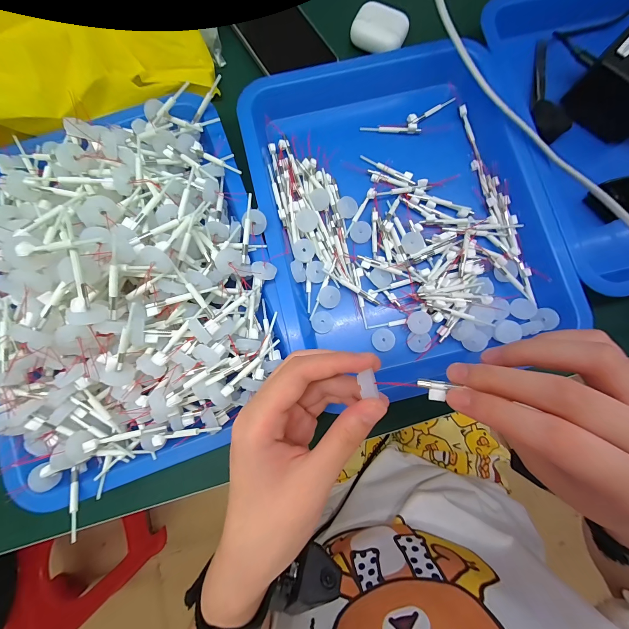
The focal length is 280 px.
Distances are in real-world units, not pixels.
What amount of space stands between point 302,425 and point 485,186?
0.963ft

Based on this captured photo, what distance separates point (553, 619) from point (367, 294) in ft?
0.983

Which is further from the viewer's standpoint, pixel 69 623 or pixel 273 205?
pixel 69 623

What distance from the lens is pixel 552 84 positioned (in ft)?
0.990

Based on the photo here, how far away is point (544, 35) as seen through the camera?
0.302 metres

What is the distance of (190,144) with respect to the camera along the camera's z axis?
255 mm

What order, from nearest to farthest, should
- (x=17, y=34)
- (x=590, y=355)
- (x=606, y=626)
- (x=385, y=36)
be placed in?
1. (x=590, y=355)
2. (x=606, y=626)
3. (x=17, y=34)
4. (x=385, y=36)

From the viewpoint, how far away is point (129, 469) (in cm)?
23.7

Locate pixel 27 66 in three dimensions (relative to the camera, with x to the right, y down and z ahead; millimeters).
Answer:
(-249, -216, 242)

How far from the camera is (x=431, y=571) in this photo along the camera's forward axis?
259 mm

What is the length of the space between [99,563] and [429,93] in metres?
1.499

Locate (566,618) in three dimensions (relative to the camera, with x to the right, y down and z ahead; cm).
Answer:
(20.3, 24.5, 22.5)

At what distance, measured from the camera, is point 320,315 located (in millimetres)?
264

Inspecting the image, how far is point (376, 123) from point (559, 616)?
47.4cm

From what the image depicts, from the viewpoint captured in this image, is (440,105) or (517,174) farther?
(440,105)

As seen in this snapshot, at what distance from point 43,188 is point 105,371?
153 millimetres

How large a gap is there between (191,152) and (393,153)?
20.0 cm

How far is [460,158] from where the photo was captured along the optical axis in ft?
0.955

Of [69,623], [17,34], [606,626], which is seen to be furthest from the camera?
[69,623]

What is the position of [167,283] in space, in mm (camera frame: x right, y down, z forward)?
(-112, -24, 212)

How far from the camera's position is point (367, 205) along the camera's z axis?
28.1 cm

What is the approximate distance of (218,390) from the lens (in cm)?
21.6
